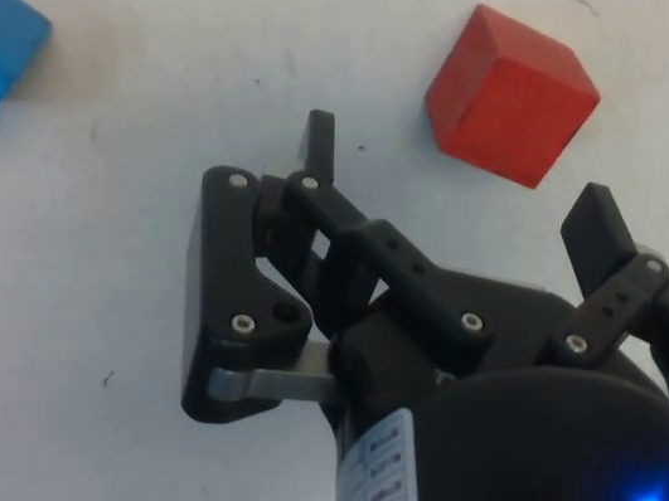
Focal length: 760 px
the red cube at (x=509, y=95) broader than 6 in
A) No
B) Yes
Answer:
A
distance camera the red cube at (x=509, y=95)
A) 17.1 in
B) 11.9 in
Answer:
B
